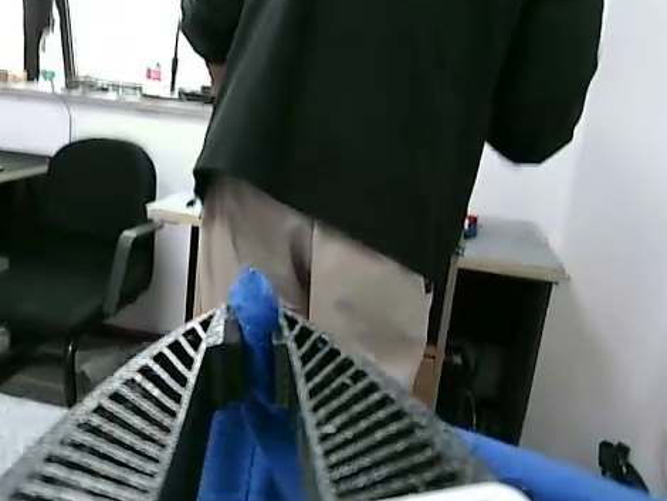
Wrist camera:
what depth is the surface at x=43, y=47 at
[m] Answer in JSON.
Answer:
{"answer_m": 2.20}
How far is the surface at x=470, y=63 from me, looking through this camera, in m? Answer in JSON.
Answer:
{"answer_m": 0.68}
What's the camera's distance to the surface at x=151, y=129, in m? Answer in JSON.
Answer:
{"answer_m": 2.16}
what is distance of the surface at x=37, y=219 to the camera
[m] Answer in JSON.
Answer:
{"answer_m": 2.17}
Out of the surface at x=104, y=408 and the surface at x=547, y=199, which one is the farther away? Answer in JSON.
Answer:
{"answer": "surface at x=547, y=199"}
the camera and the surface at x=596, y=186 more than 3 meters apart? Answer in JSON.
Answer:
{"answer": false}
The surface at x=547, y=199 from the surface at x=470, y=63, distance, in m? Answer in JSON.
Answer:
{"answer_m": 1.35}
